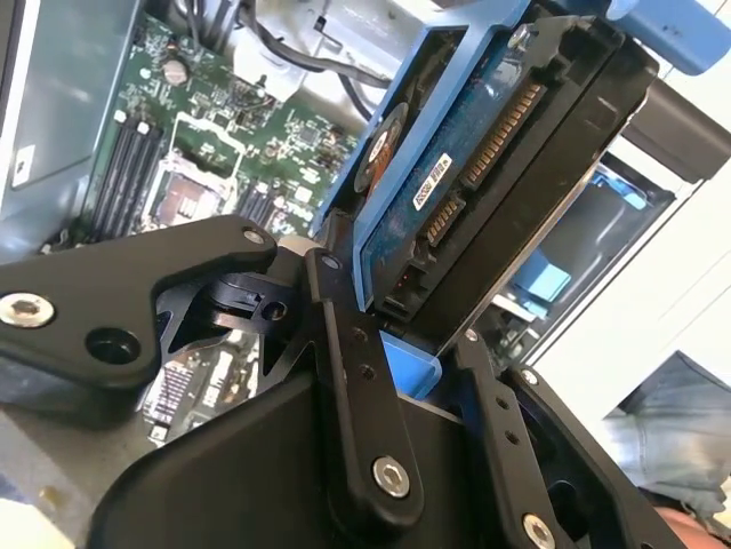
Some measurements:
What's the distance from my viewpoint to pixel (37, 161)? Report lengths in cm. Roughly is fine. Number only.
33

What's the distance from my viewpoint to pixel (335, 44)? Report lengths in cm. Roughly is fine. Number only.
32

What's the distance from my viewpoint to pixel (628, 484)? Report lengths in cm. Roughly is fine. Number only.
9

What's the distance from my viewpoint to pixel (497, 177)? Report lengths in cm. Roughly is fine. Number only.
10

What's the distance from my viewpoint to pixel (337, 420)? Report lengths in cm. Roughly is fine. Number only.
7

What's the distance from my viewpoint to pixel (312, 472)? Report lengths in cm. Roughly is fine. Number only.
7

